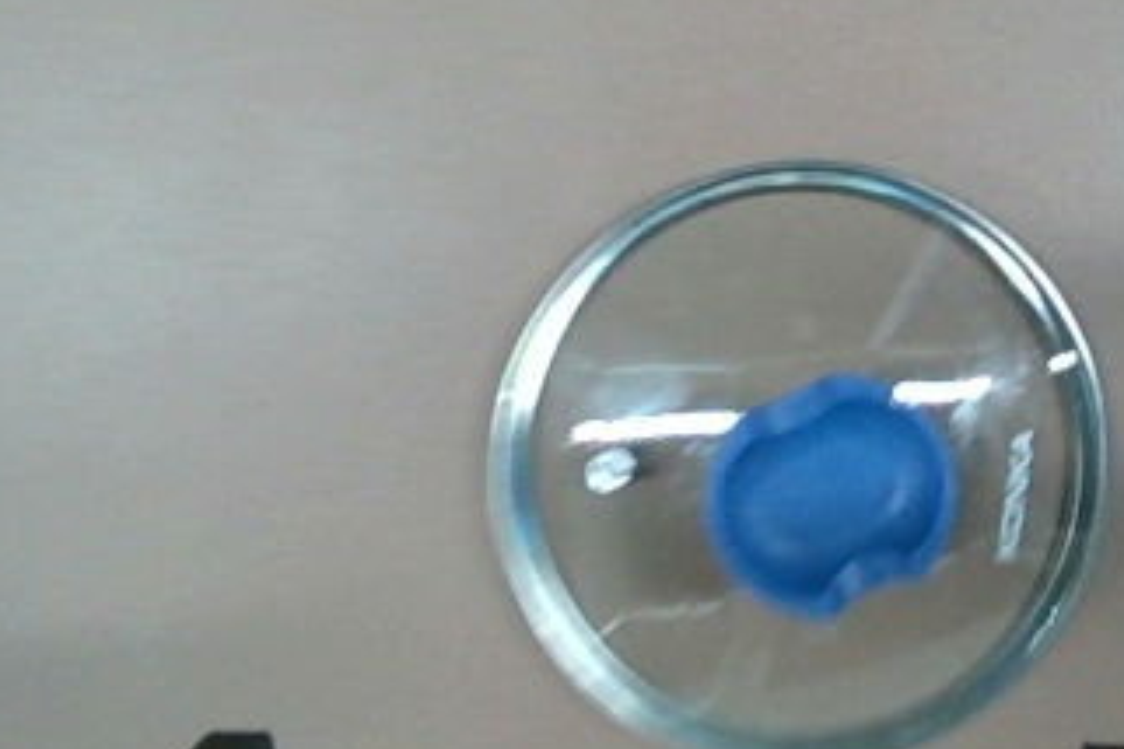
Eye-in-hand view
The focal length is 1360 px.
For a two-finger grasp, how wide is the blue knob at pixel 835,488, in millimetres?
64 millimetres
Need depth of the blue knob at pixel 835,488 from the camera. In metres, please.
0.336 metres
